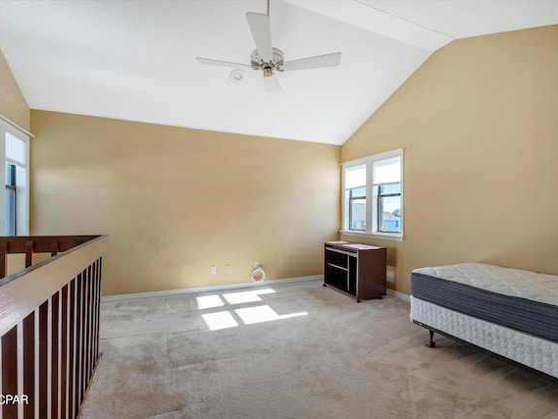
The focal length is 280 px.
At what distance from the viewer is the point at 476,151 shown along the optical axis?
3.23 m

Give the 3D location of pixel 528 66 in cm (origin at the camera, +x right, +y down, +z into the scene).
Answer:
(243, -140, 282)

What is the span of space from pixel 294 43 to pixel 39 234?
3910mm

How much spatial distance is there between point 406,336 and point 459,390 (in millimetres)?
848

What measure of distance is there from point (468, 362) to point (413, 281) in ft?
2.50

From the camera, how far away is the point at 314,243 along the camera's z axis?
5.20 metres

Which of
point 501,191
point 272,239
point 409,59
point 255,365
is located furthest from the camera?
point 272,239

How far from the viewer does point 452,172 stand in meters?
3.47

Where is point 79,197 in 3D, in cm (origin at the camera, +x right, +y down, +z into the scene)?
(-268, -16, 372)

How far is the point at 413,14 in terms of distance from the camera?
9.08 ft

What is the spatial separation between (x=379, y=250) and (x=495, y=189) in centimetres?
156

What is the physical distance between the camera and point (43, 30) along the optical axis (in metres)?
2.65

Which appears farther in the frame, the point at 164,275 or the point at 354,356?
the point at 164,275

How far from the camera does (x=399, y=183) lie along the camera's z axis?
420cm

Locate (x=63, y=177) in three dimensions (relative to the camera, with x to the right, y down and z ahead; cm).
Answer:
(-286, -43, 365)

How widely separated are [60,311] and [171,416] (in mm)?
1018

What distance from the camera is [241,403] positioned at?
1.87 m

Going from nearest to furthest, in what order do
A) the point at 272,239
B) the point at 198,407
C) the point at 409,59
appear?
the point at 198,407, the point at 409,59, the point at 272,239

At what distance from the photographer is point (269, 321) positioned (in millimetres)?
3254

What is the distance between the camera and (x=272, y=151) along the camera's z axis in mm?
4873

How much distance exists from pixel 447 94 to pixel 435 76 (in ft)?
1.04

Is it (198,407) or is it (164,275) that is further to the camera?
(164,275)

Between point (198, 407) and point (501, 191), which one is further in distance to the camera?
point (501, 191)
